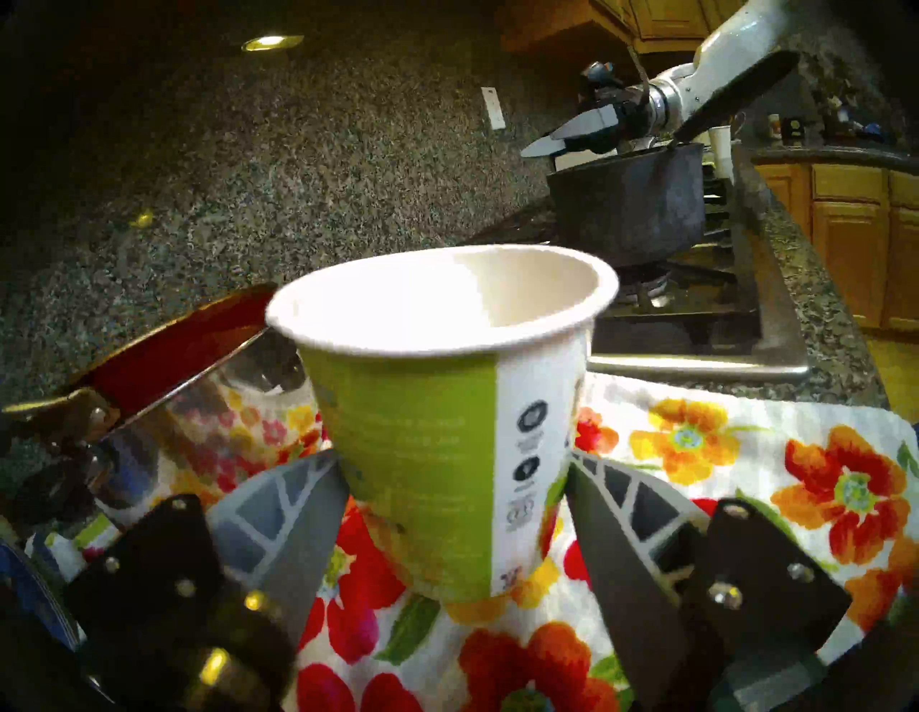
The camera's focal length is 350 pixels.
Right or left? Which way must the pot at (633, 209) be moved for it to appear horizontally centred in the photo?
left
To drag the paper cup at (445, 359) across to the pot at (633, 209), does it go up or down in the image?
up
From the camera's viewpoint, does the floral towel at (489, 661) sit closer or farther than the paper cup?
farther
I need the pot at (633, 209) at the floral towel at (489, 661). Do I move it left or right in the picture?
left
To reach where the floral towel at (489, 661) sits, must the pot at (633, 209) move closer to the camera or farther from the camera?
closer
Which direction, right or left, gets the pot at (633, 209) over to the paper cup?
left
